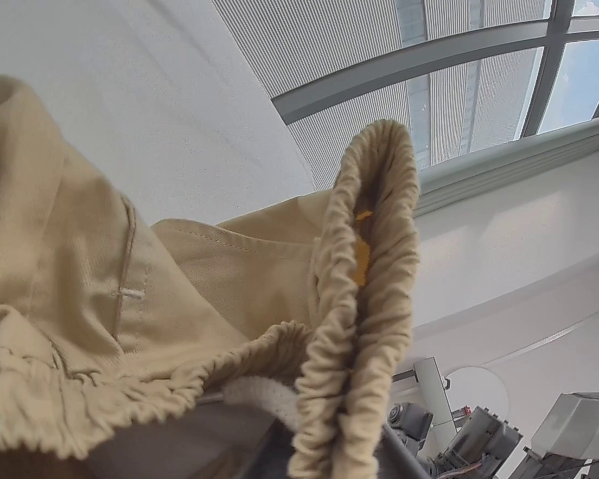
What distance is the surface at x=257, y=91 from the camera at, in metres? 0.892 m
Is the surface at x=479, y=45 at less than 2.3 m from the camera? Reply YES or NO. YES
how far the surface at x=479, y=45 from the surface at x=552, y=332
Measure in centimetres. 237.7 cm
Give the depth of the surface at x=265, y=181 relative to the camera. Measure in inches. 25.5 in
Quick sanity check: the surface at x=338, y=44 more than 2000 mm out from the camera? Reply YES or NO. NO
